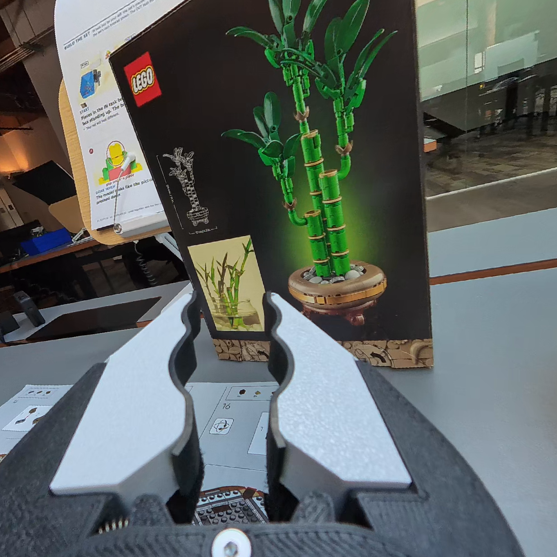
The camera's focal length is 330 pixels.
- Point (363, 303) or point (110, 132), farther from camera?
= point (110, 132)
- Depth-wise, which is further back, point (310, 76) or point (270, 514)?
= point (310, 76)
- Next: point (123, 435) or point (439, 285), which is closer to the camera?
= point (123, 435)
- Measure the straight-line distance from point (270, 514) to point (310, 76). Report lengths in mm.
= 244
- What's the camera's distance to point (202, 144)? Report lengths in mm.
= 243
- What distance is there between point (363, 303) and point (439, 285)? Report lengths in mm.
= 161
